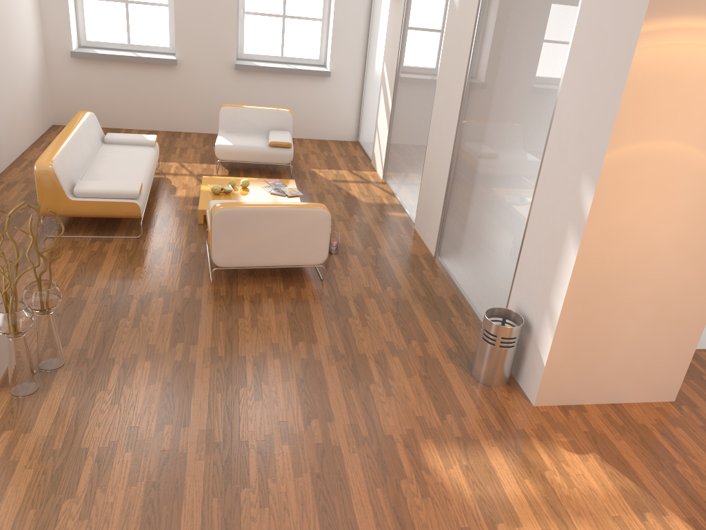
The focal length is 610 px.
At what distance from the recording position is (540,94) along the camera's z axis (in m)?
3.81

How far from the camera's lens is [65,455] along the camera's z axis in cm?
305

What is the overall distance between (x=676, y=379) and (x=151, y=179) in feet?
16.1

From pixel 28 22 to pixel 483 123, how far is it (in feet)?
19.3

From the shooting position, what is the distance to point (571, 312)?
11.6 feet

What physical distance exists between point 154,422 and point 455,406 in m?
1.75

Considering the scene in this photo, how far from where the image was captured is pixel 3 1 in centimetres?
652

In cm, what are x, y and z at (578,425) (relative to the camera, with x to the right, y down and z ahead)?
(136, 96, 368)

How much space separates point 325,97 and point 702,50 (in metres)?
6.45

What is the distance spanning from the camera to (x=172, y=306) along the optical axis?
175 inches

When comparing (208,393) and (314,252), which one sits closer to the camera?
(208,393)

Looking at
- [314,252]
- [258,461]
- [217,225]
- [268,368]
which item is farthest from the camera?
[314,252]

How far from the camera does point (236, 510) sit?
2.86 metres

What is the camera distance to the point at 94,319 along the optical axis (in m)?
4.19

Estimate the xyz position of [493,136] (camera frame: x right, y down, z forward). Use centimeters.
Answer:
(103, -94, 449)

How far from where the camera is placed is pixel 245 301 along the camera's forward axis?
15.1ft

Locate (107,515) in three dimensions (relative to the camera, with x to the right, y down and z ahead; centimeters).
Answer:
(-111, 113, 276)

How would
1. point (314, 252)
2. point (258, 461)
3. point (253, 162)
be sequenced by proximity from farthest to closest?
point (253, 162) > point (314, 252) > point (258, 461)

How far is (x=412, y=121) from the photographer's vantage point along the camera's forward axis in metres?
6.49

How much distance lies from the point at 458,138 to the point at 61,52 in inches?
228

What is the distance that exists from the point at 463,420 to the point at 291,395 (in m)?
1.03

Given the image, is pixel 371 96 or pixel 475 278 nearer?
pixel 475 278

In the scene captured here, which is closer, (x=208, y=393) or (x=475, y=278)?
(x=208, y=393)
